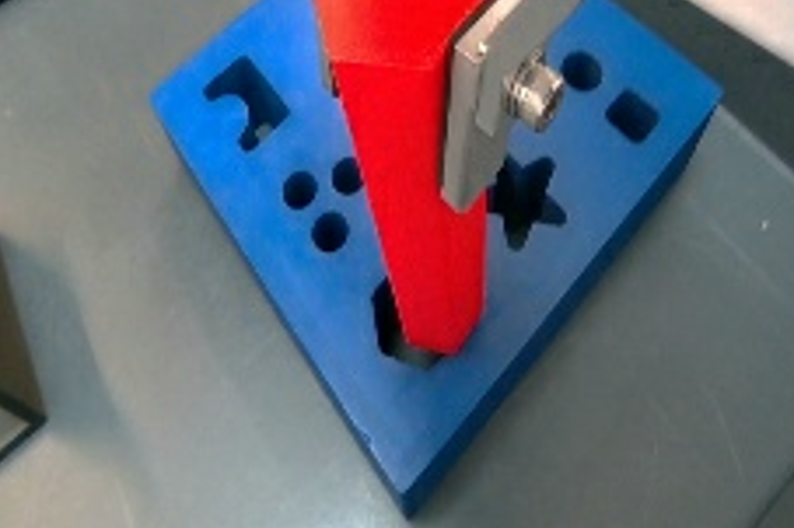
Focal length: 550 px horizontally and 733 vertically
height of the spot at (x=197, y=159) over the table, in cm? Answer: 5.0 centimetres
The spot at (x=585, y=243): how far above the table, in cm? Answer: 4.9 centimetres
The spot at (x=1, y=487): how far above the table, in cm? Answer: 0.0 centimetres
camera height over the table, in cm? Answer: 28.3 centimetres
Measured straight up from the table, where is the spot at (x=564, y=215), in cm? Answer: 4.8 centimetres
